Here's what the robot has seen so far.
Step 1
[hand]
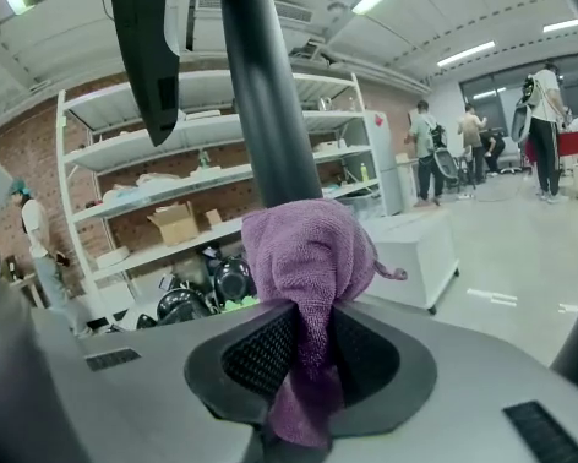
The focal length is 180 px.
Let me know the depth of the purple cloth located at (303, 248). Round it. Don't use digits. Ten centimetres.
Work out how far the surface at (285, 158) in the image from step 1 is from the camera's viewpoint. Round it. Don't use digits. Twelve centimetres.
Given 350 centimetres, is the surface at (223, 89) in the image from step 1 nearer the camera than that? Yes.
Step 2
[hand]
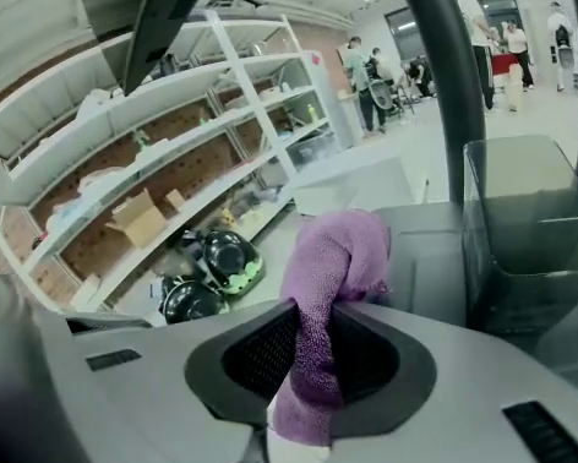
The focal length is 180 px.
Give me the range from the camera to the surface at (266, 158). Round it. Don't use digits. One hundred fifty-two centimetres.
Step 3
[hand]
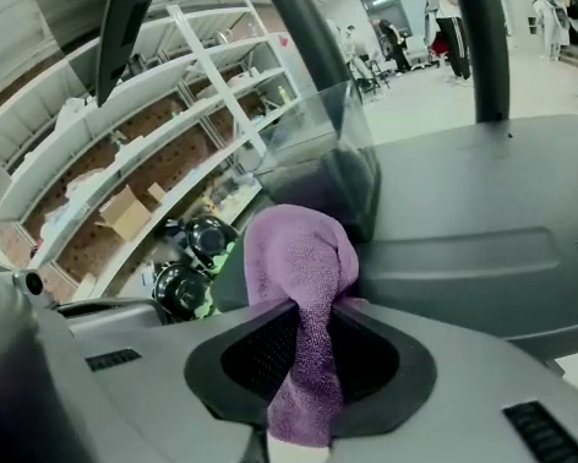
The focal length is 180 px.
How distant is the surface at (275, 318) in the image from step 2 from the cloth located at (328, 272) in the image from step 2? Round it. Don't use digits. Four centimetres.
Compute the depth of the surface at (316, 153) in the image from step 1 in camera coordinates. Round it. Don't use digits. One hundred sixty-six centimetres.
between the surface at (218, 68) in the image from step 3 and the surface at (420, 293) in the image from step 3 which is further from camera The surface at (218, 68) in the image from step 3.
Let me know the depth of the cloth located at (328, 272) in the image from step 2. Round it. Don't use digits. Ten centimetres.
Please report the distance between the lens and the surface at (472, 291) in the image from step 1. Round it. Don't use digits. Seventy-three centimetres.
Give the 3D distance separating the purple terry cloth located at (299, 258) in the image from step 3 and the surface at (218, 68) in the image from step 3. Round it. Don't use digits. Two hundred sixty-nine centimetres.
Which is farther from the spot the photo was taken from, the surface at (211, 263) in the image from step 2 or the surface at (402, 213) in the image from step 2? The surface at (211, 263) in the image from step 2.
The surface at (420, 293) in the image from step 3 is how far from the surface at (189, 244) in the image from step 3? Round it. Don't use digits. One hundred thirty-five centimetres.
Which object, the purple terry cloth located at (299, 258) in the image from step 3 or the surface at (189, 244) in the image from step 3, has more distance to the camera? The surface at (189, 244) in the image from step 3.
